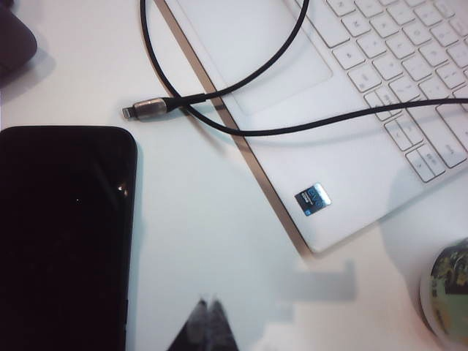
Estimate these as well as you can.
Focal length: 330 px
### Determine if the end effector, advanced 20 cm along its pointing direction, would still be short of the black phone.
(a) No
(b) Yes
(a)

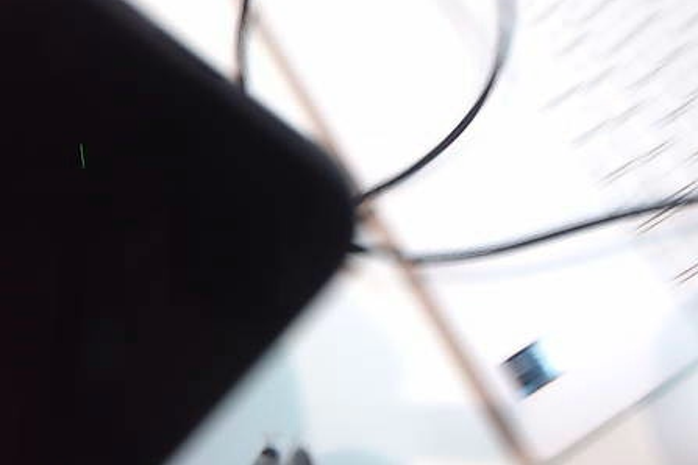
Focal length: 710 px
### Determine if the end effector, advanced 30 cm along its pointing direction, would still be short of the white laptop.
(a) Yes
(b) No
(b)

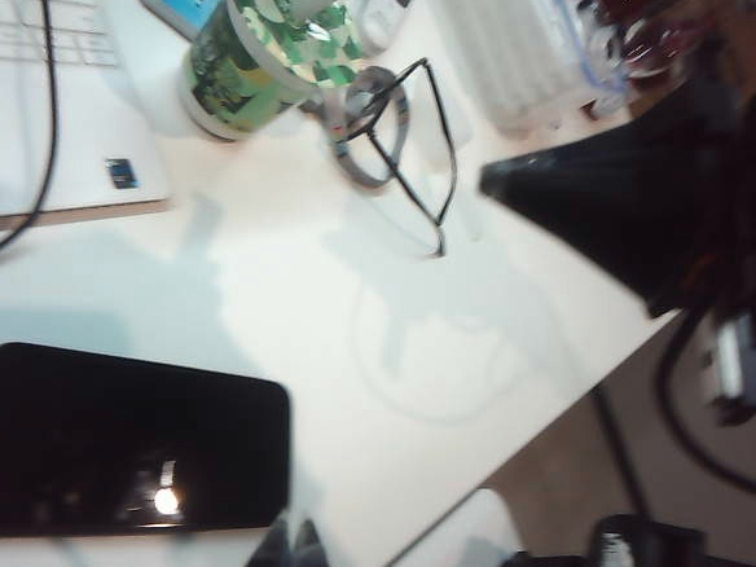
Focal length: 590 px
### Determine if the end effector, advanced 7 cm along its pointing direction, would still be short of the phone near x=87, y=442.
(a) Yes
(b) No
(a)

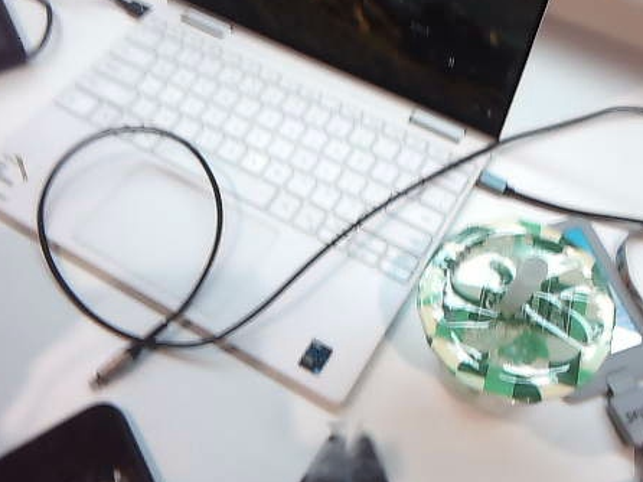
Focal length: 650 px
### Determine if the end effector, advanced 17 cm along its pointing direction, would still be short of the white laptop.
(a) No
(b) Yes
(b)

